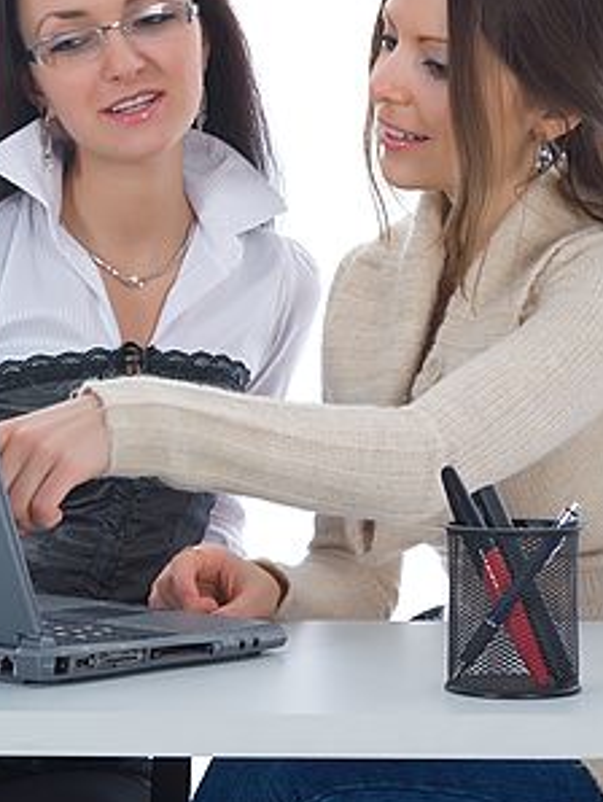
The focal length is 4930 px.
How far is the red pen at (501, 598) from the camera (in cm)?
309.4
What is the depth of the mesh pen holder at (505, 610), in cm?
308.1
